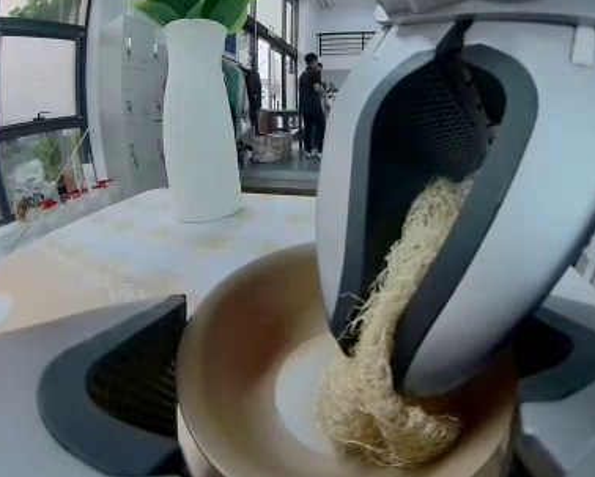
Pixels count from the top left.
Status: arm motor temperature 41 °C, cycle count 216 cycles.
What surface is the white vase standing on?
A table with a light patterned covering
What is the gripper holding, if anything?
A bundle of pale, stringy fibers
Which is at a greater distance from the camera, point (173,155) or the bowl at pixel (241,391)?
Point (173,155).
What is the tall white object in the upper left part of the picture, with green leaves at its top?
It is a white vase.
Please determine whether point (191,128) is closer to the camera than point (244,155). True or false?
True.
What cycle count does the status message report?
The status message reports a cycle count of 216 cycles.
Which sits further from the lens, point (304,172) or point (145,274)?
Point (304,172).
